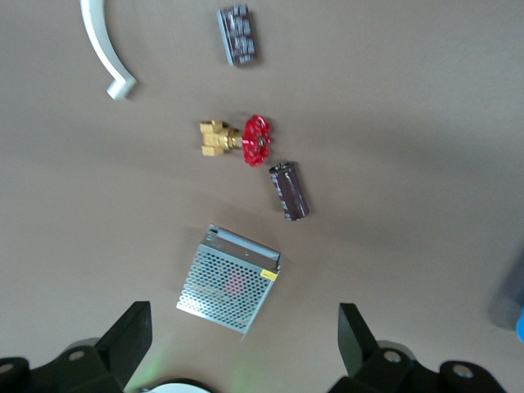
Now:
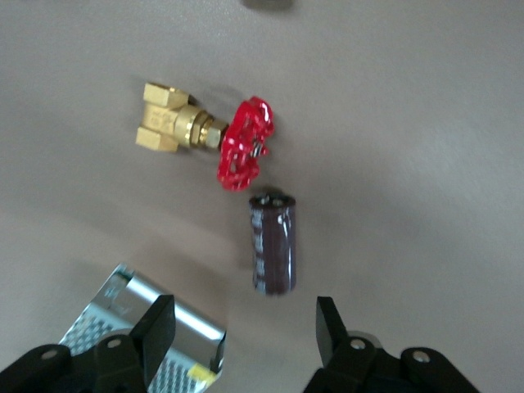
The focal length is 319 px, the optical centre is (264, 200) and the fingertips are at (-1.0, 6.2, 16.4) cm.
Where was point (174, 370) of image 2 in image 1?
[253, 274]
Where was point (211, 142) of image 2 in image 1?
[239, 144]
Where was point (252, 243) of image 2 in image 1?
[276, 193]
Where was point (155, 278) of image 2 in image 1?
[231, 229]
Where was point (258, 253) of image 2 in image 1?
[280, 197]
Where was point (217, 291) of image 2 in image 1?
[268, 229]
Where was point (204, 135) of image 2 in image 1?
[234, 141]
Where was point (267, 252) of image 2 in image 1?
[284, 195]
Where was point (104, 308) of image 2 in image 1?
[208, 246]
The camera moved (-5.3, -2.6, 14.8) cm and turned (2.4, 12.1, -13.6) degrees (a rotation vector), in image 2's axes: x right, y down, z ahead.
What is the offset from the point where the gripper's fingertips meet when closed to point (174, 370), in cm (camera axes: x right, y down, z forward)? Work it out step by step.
Same point in image 1: (253, 274)
Lens distortion: small
Corrected for the turn = (253, 274) rotated by (-2.4, -12.1, 13.6) degrees = (164, 278)
Parallax in y = 278 - 370 = -92 px
Pixels from centre = 278 - 200 = 78 px
Depth = (focal length × move down - pixels from centre × move ahead) / parallax = (319 × (-2.6) - 78 × 14.8) / (-92) = (-829.4 - 1154.4) / (-92) = -1983.8 / (-92) = 21.6 cm
Right of the camera = (x - centre x) × depth / focal length = (174 - 264) × 21.6 / 319 = -6.1 cm
Down from the camera = (y - centre y) × depth / focal length = (370 - 200) × 21.6 / 319 = 11.5 cm
From the fingertips = (right, down, depth) - fingertips = (-6.1, 11.5, 21.6) - (-1.0, 6.2, 16.4) = (-5.1, 5.3, 5.2) cm
Between the fingers? no
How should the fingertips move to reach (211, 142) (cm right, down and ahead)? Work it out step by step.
Same point in image 1: (239, 144)
Lens distortion: small
Corrected for the turn = (239, 144) rotated by (-2.4, -12.1, 13.6) degrees = (183, 143)
Parallax in x = 183 - 211 = -28 px
Pixels from centre = 183 - 264 = -81 px
Depth = (focal length × move right - pixels from centre × move ahead) / parallax = (319 × (-5.3) - (-81) × 14.8) / (-28) = (-1690.7 - (-1198.8)) / (-28) = -491.9 / (-28) = 17.6 cm
Right of the camera = (x - centre x) × depth / focal length = (211 - 264) × 17.6 / 319 = -2.9 cm
Down from the camera = (y - centre y) × depth / focal length = (142 - 200) × 17.6 / 319 = -3.2 cm
From the fingertips = (right, down, depth) - fingertips = (-2.9, -3.2, 17.6) - (-1.0, 6.2, 16.4) = (-1.9, -9.4, 1.2) cm
Between the fingers? no
